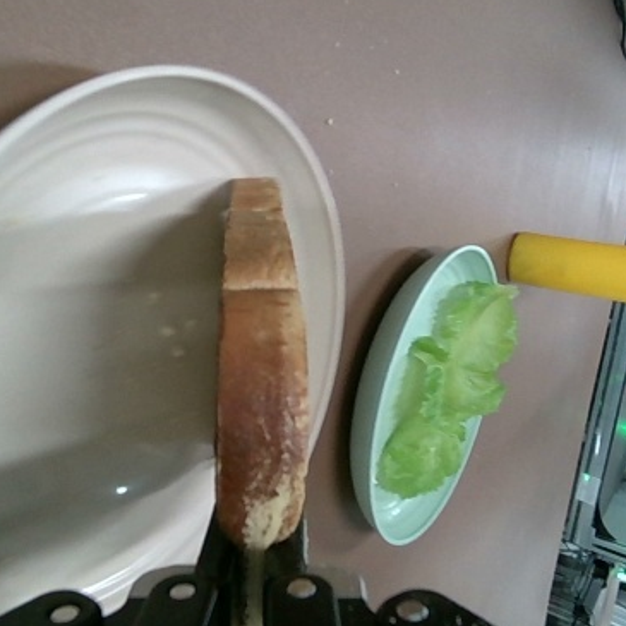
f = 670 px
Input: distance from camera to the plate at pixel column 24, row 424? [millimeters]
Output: around 196 millimeters
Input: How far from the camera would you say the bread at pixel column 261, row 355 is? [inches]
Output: around 5.1 inches
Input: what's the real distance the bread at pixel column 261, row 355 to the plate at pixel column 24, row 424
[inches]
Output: around 4.1 inches
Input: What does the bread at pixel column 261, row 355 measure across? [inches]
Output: around 0.7 inches
